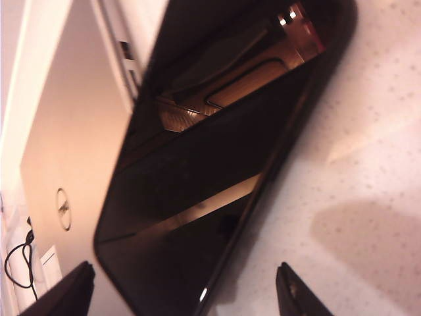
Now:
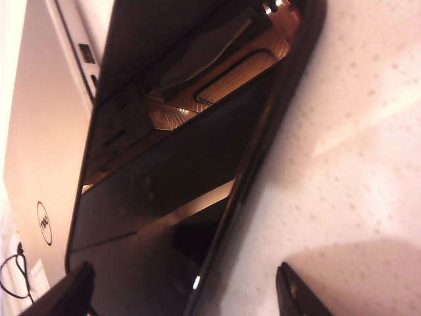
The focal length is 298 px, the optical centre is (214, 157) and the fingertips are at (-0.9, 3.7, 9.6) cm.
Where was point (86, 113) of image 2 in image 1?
[124, 104]
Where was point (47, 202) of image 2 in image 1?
[69, 188]
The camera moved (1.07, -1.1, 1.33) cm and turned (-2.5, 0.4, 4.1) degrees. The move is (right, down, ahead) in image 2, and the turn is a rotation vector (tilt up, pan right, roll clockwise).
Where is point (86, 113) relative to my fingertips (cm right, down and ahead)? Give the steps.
In image 1: (124, 104)
Lens distortion: small
With the camera's turn undone = (124, 104) rotated by (2.5, -0.4, -4.1) degrees = (117, 97)
Disparity in x = 117 - 86 = 31 px
Pixels from centre = 117 - 214 = -97 px
Depth = (focal length * move right - pixels from centre * move ahead) / disparity = (298 * 1.07 - (-97) * 1.33) / 31 = (318.86 - (-129.01)) / 31 = 447.87 / 31 = 14.4 cm
Right of the camera = (x - centre x) * depth / focal length = (86 - 214) * 14.4 / 298 = -6.2 cm
Down from the camera = (y - centre y) * depth / focal length = (113 - 157) * 14.4 / 298 = -2.1 cm
From the fingertips = (right, down, depth) - fingertips = (-6.2, -2.1, 14.4) - (-0.9, 3.7, 9.6) = (-5.3, -5.8, 4.8) cm
Between the fingers? no
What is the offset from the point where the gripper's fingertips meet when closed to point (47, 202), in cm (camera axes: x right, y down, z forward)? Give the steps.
In image 1: (69, 188)
Lens distortion: small
With the camera's turn undone = (69, 188) rotated by (2.5, -0.4, -4.1) degrees = (69, 185)
Disparity in x = 69 - 47 = 22 px
Pixels from centre = 69 - 214 = -145 px
Depth = (focal length * move right - pixels from centre * move ahead) / disparity = (298 * 1.07 - (-145) * 1.33) / 22 = (318.86 - (-192.85)) / 22 = 511.71 / 22 = 23.3 cm
Right of the camera ≈ -12.9 cm
Down from the camera ≈ 3.5 cm
From the fingertips = (right, down, depth) - fingertips = (-12.9, 3.5, 23.3) - (-0.9, 3.7, 9.6) = (-12.0, -0.2, 13.7) cm
Between the fingers? no
